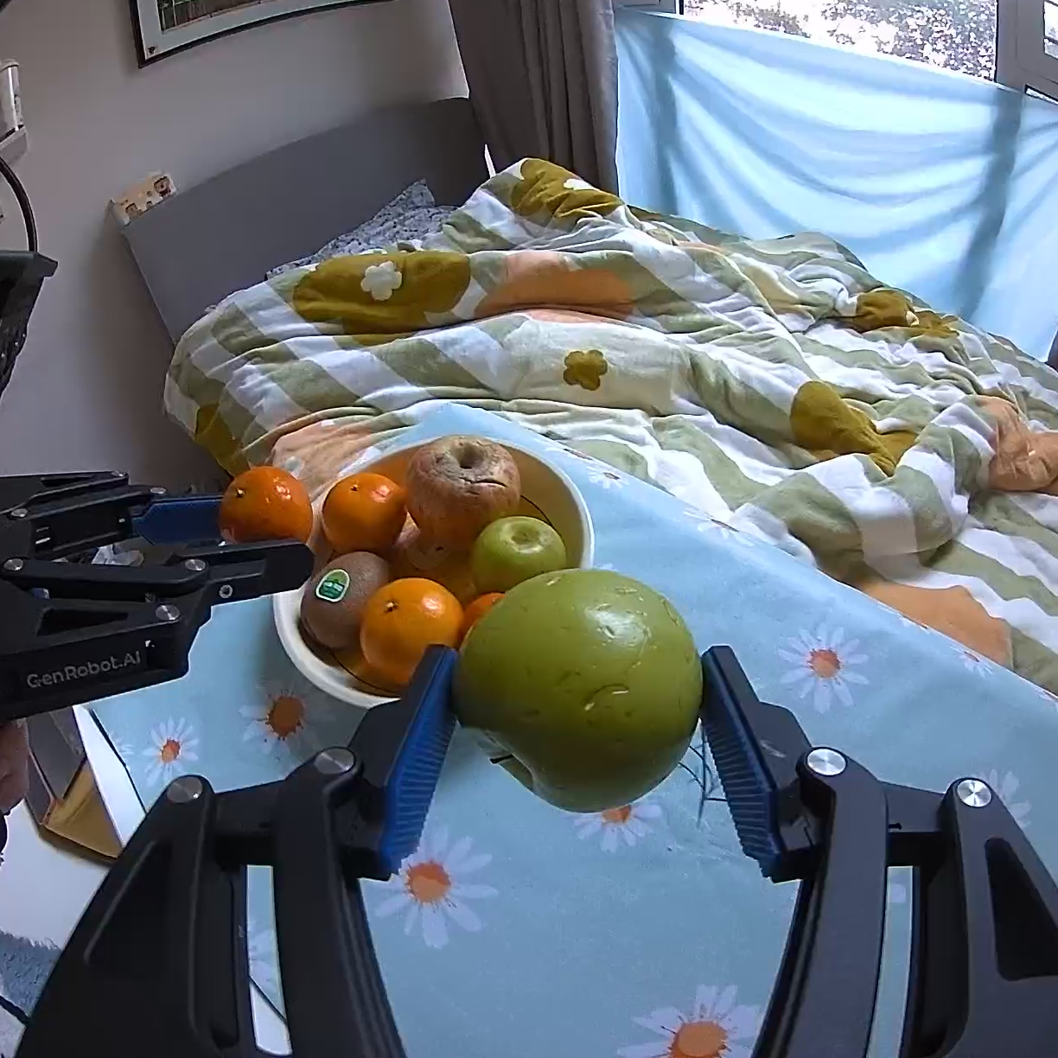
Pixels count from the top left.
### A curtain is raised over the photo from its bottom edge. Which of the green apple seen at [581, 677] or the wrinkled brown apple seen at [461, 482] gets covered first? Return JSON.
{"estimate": "the green apple"}

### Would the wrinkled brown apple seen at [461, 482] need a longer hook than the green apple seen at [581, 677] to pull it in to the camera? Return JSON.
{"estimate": "yes"}

